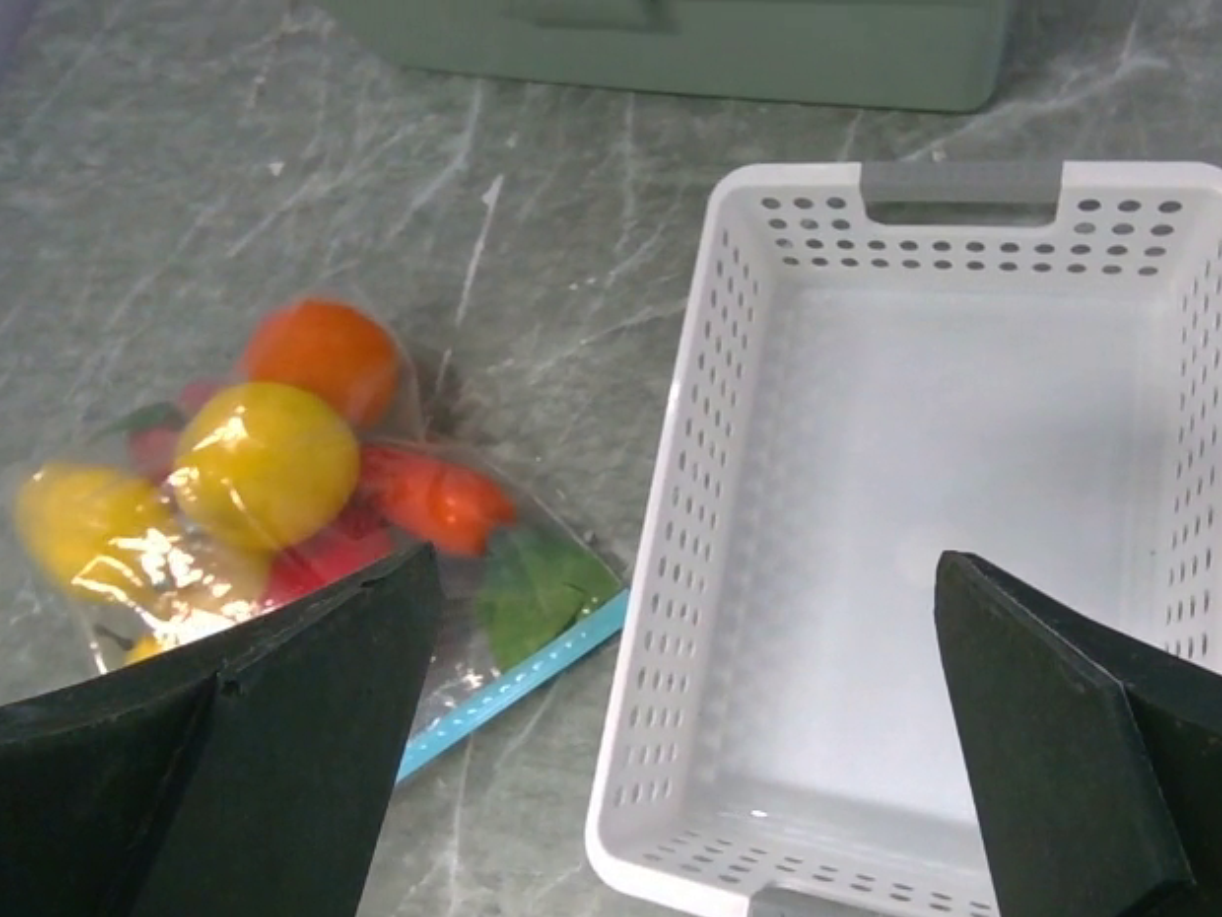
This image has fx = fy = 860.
To grasp the food at pixel [320, 350], the gripper must open about 7.2cm.
The picture puts the food at pixel [320, 350] at a depth of 42.3cm.
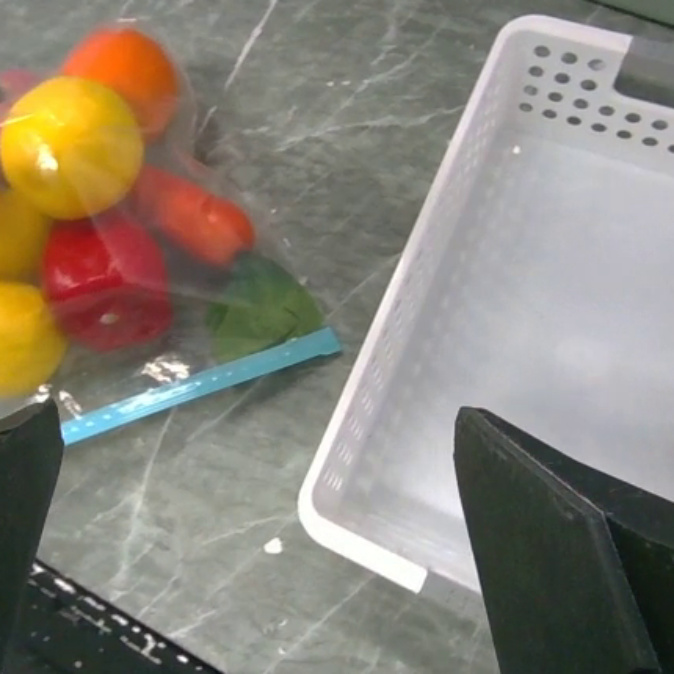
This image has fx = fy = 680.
The picture puts the white basket at a depth of 38.8cm.
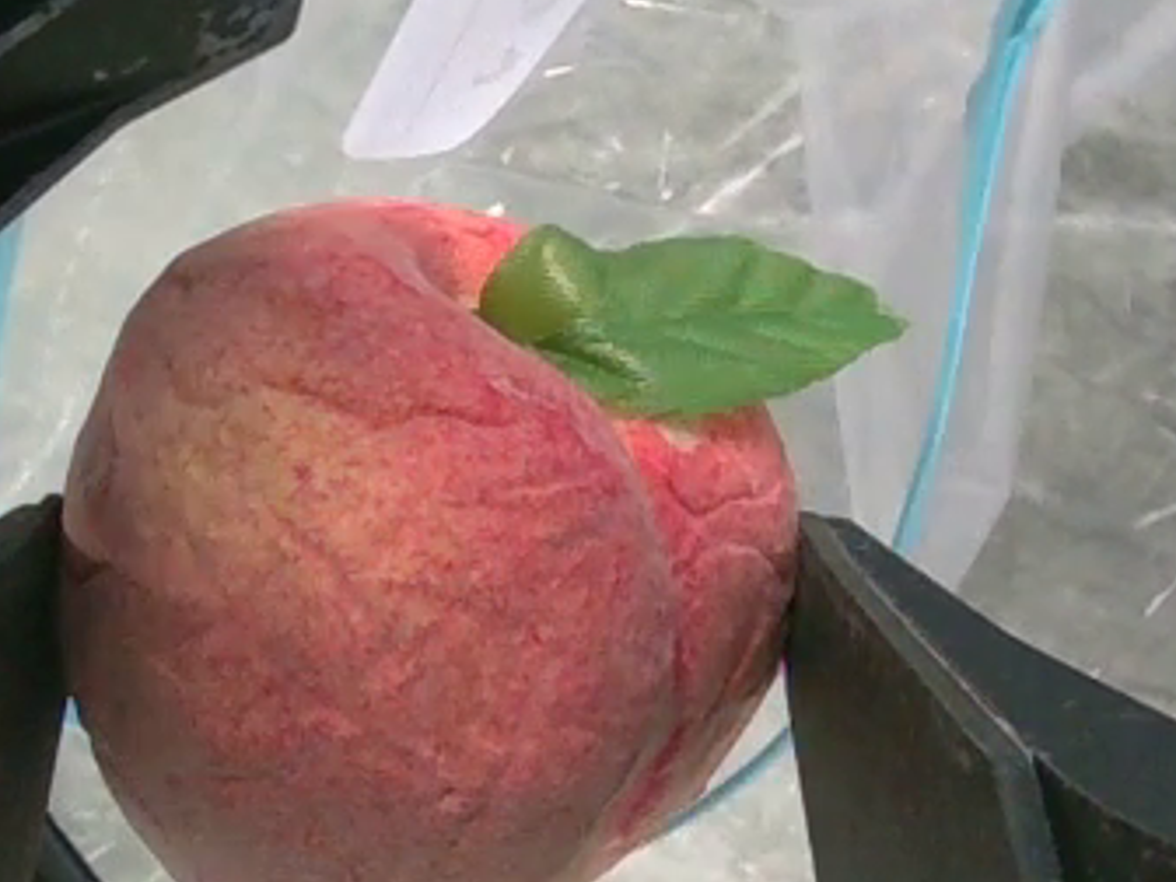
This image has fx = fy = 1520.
The picture puts the pinkish-red peach at a depth of 11.3cm.
